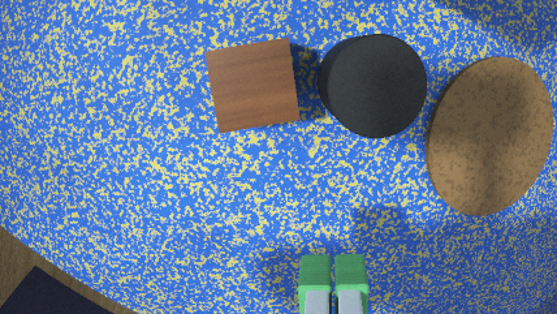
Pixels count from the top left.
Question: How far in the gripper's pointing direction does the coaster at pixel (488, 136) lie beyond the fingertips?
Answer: 0.074 m in the pointing direction.

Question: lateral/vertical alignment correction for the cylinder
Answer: Roughly 0.015 m to the right and 0.054 m up.

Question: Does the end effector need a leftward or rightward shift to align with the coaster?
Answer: Right for the coaster.

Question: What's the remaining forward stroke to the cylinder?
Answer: The cylinder is 0.040 m ahead.

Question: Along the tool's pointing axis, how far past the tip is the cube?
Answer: 0.029 m from the fingertips.

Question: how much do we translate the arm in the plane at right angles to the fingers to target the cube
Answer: Correction is 0.028 m to the left and 0.055 m up.

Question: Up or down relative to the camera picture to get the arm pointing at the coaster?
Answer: It has to go up to point at the coaster.

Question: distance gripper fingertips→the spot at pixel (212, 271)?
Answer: That's about 0.090 m.

